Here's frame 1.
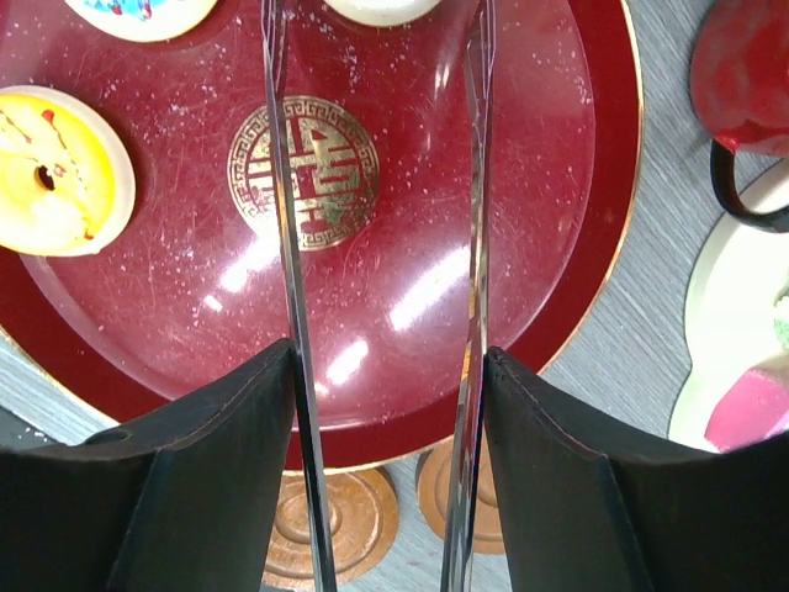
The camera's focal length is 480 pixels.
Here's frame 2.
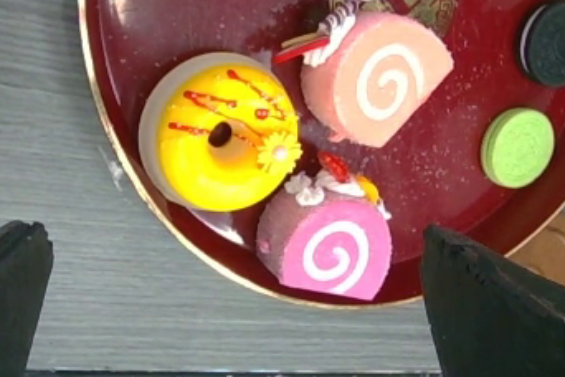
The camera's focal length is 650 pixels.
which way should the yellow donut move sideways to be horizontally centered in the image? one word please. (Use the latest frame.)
right
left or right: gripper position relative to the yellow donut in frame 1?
right
